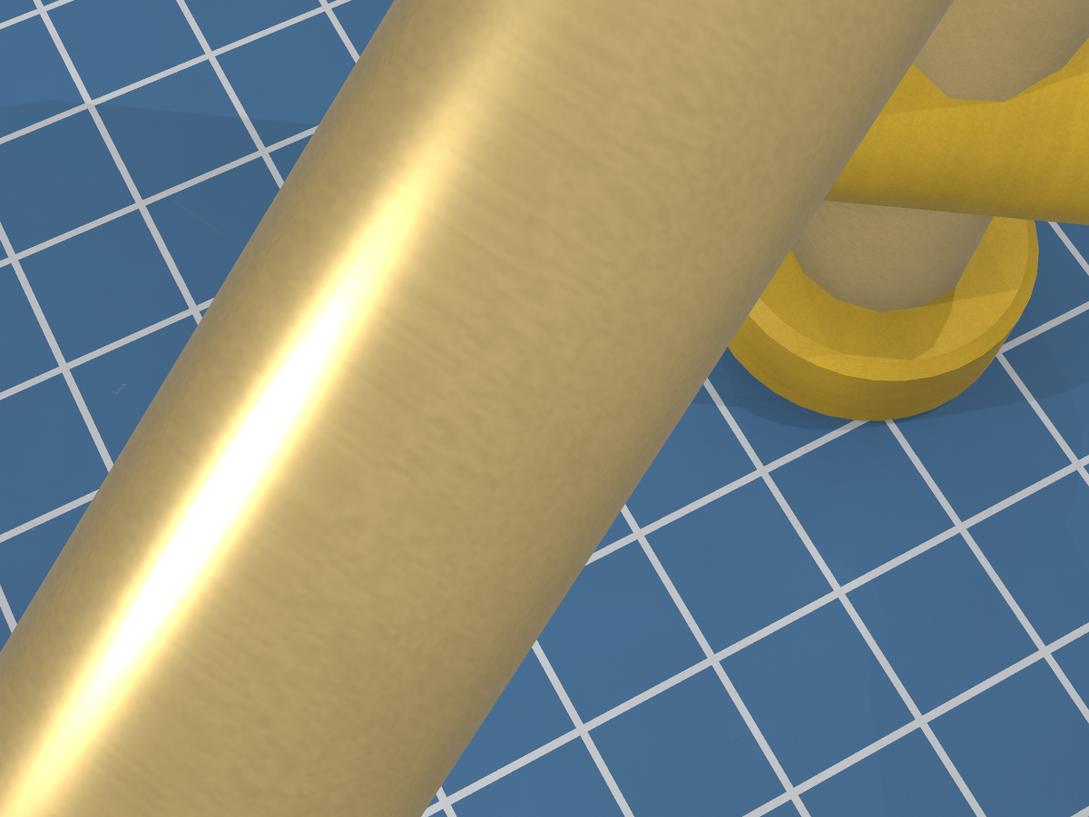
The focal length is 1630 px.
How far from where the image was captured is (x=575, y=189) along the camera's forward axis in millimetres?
164

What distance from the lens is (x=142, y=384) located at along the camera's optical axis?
471 millimetres

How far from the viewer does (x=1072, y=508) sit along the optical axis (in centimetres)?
46.3

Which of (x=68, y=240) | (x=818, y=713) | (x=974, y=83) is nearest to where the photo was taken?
(x=974, y=83)

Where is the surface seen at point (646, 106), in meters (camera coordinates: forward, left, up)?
(0.163, -0.010, 0.030)

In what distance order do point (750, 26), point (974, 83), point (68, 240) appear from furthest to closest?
point (68, 240) > point (974, 83) > point (750, 26)

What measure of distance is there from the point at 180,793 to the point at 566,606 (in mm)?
278

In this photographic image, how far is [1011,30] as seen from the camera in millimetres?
335

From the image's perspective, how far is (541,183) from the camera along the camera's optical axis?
6.45 inches

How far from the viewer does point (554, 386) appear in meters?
0.169

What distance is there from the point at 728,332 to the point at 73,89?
1.245ft

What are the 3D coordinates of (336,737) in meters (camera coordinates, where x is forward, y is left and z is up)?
(0.175, 0.022, -0.035)

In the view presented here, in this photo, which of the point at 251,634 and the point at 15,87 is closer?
the point at 251,634

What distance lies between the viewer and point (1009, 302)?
17.69 inches

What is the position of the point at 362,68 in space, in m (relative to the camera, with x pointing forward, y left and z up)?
(0.181, 0.020, 0.038)

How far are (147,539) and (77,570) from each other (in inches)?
0.48

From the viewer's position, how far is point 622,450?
179 mm

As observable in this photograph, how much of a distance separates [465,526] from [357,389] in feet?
0.060

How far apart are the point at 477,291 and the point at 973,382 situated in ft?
1.096

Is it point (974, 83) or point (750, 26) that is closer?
point (750, 26)

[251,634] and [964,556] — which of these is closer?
[251,634]

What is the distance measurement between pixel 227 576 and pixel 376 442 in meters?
0.022

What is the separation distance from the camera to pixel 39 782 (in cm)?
17.7
